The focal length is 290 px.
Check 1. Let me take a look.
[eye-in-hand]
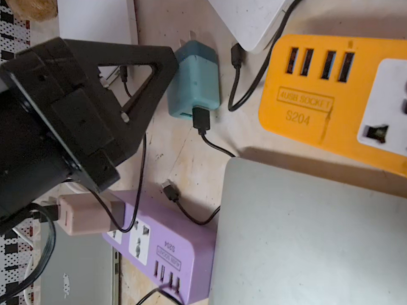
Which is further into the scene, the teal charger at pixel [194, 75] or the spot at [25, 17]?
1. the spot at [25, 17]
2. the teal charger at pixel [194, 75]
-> 1
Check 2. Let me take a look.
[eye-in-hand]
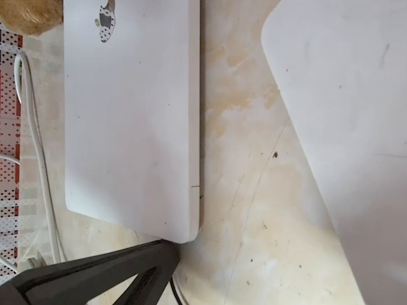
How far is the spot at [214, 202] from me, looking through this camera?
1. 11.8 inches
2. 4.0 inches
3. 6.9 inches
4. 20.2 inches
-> 3
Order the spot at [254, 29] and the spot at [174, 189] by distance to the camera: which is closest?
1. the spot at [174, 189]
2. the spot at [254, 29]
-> 2
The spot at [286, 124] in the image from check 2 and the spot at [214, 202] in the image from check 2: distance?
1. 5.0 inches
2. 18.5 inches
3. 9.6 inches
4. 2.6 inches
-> 4
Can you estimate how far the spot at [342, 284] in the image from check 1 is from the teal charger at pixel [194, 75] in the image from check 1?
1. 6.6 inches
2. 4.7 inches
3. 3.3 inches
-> 1
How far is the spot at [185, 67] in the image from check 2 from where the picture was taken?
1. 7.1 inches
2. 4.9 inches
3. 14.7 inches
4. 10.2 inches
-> 1
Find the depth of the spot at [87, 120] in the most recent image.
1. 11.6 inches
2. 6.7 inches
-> 1
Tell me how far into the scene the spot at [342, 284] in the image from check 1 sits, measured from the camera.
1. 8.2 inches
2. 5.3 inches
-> 2
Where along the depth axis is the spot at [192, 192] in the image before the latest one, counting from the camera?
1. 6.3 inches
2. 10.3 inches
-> 2
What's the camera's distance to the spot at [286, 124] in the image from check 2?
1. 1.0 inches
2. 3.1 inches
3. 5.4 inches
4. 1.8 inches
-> 3
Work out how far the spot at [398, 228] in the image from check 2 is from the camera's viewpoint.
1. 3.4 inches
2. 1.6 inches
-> 1
